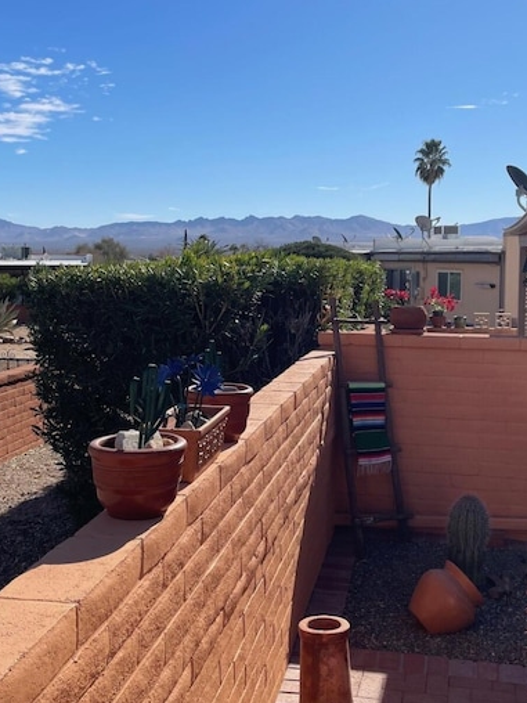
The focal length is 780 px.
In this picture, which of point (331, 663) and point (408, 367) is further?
point (408, 367)

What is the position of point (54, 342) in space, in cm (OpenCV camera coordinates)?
(-159, -7, 598)

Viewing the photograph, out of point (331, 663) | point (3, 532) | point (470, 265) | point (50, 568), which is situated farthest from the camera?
point (470, 265)

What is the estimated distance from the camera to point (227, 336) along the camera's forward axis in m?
6.12

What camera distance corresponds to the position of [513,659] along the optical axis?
4591 mm

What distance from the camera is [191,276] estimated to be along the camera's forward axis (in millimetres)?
5869

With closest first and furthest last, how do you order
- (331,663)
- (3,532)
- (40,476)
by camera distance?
(331,663) → (3,532) → (40,476)

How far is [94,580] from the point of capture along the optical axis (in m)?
1.70

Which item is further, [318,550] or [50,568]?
[318,550]

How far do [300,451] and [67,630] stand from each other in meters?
3.18

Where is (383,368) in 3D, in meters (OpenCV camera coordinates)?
(0.95, 0.13, 6.19)

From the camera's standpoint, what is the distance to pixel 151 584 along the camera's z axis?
2.04 meters

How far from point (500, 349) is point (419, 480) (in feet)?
4.04

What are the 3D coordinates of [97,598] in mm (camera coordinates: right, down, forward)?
(-348, 517, 1671)

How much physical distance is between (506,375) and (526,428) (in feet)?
1.41

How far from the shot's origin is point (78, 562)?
1.83m

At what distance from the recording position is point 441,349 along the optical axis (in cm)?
616

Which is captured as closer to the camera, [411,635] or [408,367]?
[411,635]

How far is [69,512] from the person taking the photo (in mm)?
6152

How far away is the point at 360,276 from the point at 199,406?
24.2 ft

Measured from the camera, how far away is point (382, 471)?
6.07 meters

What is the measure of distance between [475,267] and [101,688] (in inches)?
936

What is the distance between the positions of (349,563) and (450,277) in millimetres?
19915
